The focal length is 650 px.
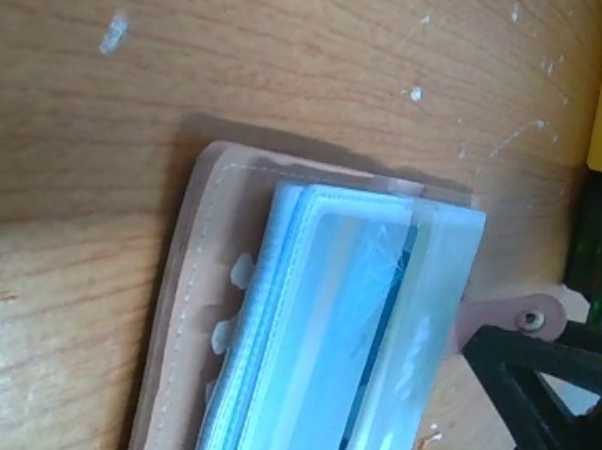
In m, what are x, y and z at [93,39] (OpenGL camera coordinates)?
(-0.027, 0.025, -0.085)

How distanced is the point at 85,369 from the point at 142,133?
3.8 cm

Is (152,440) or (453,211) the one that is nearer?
(152,440)

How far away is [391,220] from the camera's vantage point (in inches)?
6.09

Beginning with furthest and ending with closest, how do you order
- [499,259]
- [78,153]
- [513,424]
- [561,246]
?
[561,246] > [499,259] > [513,424] > [78,153]

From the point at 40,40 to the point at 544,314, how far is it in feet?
0.766

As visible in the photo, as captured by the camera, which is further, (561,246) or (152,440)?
(561,246)

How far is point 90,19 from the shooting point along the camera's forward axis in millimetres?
84

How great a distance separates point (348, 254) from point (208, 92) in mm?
51

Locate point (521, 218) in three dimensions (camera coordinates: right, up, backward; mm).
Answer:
(102, 3, -316)

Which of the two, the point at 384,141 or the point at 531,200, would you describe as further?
the point at 531,200

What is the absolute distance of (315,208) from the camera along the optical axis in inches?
4.83

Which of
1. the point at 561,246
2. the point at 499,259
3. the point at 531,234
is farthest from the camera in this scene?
the point at 561,246

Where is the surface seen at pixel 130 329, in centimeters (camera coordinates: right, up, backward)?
(-2.9, -1.8, -10.7)

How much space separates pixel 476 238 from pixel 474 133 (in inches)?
1.35

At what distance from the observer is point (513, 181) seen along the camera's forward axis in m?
0.282

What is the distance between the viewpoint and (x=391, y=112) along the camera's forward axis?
0.166 metres

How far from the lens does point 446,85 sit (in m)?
0.191

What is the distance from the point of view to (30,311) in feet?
0.288

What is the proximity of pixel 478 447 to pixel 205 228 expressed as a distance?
36.0 cm

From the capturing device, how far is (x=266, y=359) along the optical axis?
0.127 m

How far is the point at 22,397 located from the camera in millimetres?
91

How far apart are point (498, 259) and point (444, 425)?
3.42 inches
